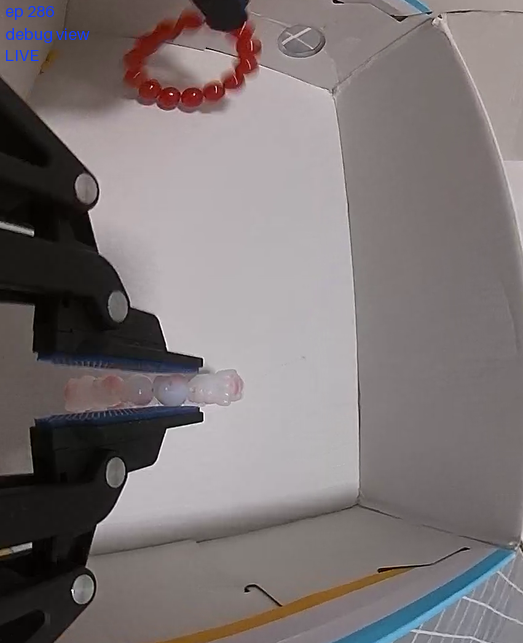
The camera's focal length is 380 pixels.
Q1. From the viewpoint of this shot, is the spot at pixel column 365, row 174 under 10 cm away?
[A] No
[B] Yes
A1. [A]

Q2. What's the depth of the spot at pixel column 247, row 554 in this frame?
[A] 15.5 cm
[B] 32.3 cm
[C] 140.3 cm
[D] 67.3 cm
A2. [A]

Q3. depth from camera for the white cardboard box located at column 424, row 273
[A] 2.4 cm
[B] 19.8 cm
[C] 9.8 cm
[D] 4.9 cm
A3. [B]

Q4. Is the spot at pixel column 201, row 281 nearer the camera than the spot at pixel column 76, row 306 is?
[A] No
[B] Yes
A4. [A]

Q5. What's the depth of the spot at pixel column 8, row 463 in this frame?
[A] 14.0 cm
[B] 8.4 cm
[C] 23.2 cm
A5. [A]

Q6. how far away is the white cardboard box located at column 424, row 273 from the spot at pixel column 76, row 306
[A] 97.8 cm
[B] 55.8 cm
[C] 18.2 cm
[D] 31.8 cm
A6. [C]

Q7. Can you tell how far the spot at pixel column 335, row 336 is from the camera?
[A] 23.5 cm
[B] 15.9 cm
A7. [A]

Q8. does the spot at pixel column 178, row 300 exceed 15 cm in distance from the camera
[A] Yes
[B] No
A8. [A]

